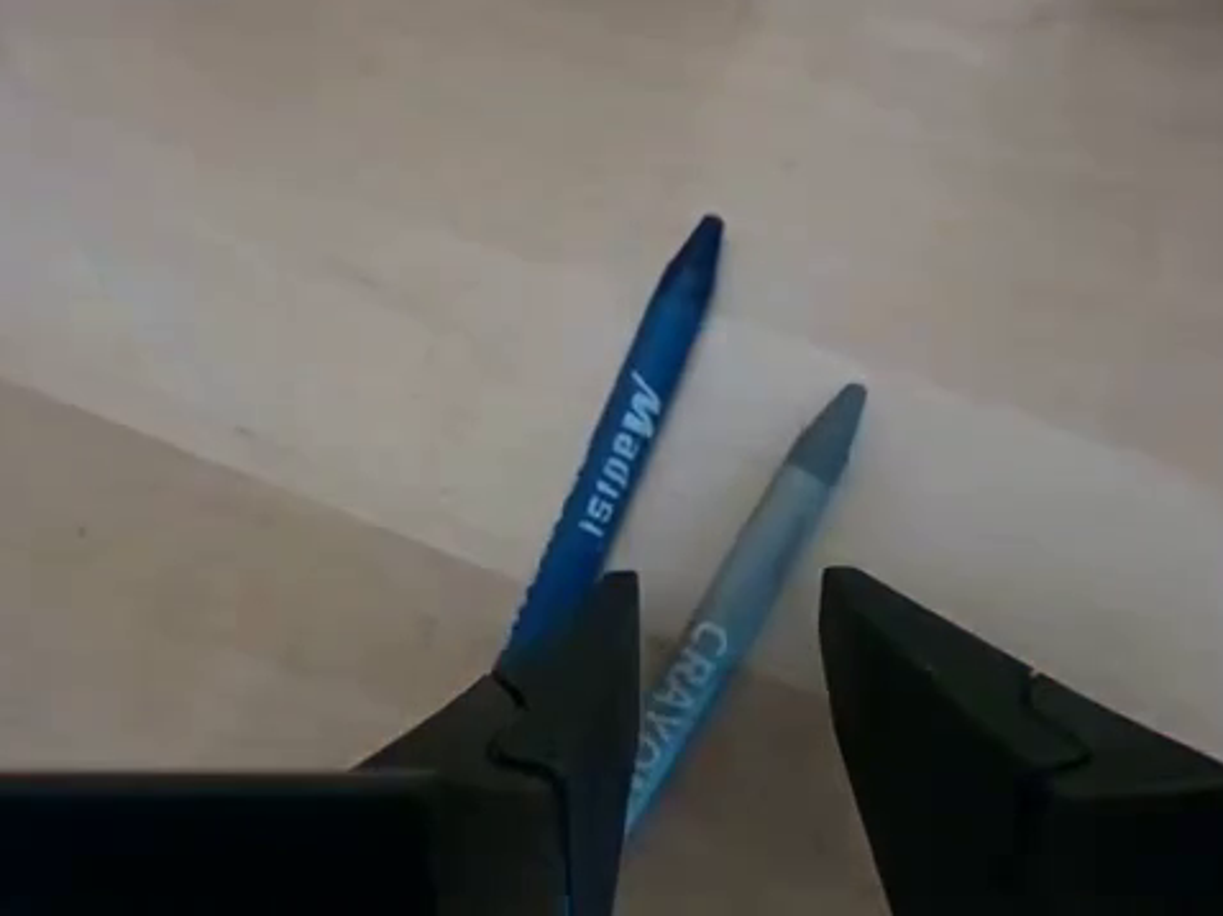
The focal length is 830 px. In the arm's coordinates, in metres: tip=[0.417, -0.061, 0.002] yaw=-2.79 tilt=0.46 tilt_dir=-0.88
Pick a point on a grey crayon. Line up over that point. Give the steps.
Grey crayon: at (753, 564)
Where the gripper would land: (732, 593)
Error right in the image ≈ 0.003 m
Error up in the image ≈ 0.004 m
Image right, in the arm's axes = (cos(yaw), sin(yaw)) = (cos(-2.79), sin(-2.79)) = (-0.939, -0.344)
Image up, in the arm's axes = (-sin(yaw), cos(yaw)) = (0.344, -0.939)
Move = error right × image right + error up × image up = 0.003 × (-0.939, -0.344) + 0.004 × (0.344, -0.939) = (-0.001, -0.005) m
Target = tip + move = (0.417, -0.061) + (-0.001, -0.005) = (0.416, -0.066) m
Length of the move = √((-0.001)² + (-0.005)²) = 0.005 m
Already lined up (within 0.02 m)? 0.005 < 0.02, so yes
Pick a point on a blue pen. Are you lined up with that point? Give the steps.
Blue pen: at (610, 482)
Where the gripper would land: (732, 593)
Error right in the image ≈ -0.018 m
Error up in the image ≈ 0.016 m
Image right, in the arm's axes = (cos(yaw), sin(yaw)) = (cos(-2.79), sin(-2.79)) = (-0.939, -0.344)
Image up, in the arm's axes = (-sin(yaw), cos(yaw)) = (0.344, -0.939)
Move = error right × image right + error up × image up = -0.018 × (-0.939, -0.344) + 0.016 × (0.344, -0.939) = (0.022, -0.009) m
Target = tip + move = (0.417, -0.061) + (0.022, -0.009) = (0.439, -0.070) m
Length of the move = √(0.022² + (-0.009)²) = 0.024 m
Lined up (within 0.02 m)? 0.024 ≥ 0.02, so no
